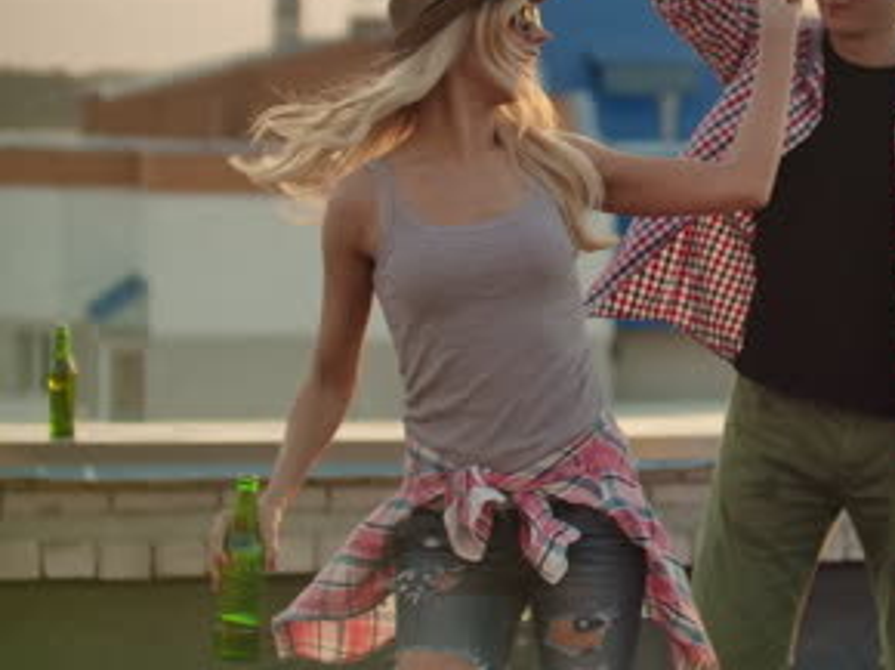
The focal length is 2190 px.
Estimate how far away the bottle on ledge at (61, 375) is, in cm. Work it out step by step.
Edges: (62, 324), (61, 441)
Actual size ≈ 26.3 cm
Apparent size = sqrt((62 - 61)^2 + (441 - 324)^2) = 117 px
Distance = focal length * actual size / apparent size = 2190 * 26.3 / 117 = 492.3 cm
